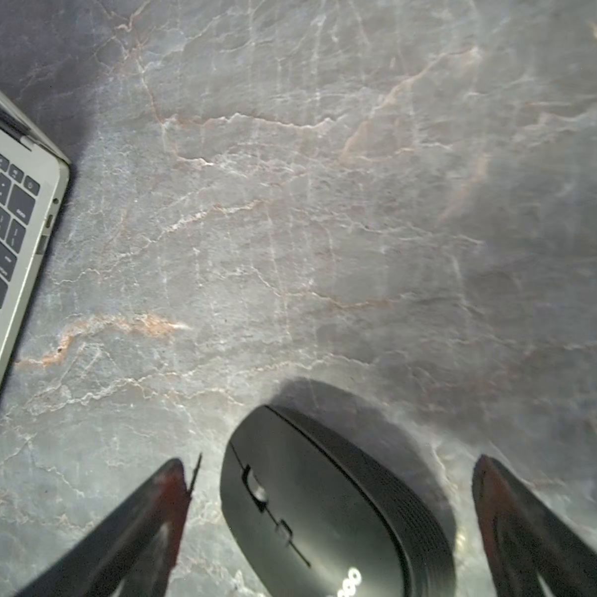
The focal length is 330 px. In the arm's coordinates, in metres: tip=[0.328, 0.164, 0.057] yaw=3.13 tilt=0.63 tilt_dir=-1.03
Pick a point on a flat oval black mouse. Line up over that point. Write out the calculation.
Flat oval black mouse: pixel (329, 521)
Spot straight below the gripper: (369, 431)
Error right in the image ~ -0.007 m
Error up in the image ~ -0.020 m
Image right, in the arm's axes = (cos(yaw), sin(yaw)) = (cos(3.13), sin(3.13)) = (-1.000, 0.012)
Image up, in the arm's axes = (-sin(yaw), cos(yaw)) = (-0.012, -1.000)
Move = error right * image right + error up * image up = -0.007 * (-1.000, 0.012) + (-0.020) * (-0.012, -1.000) = (0.007, 0.020) m
New position = tip + move = (0.328, 0.164) + (0.007, 0.020) = (0.335, 0.184) m
Length of the move = sqrt(0.007**2 + 0.020**2) = 0.021 m
Lined up before moving (within 0.02 m)? 0.021 >= 0.02, so no
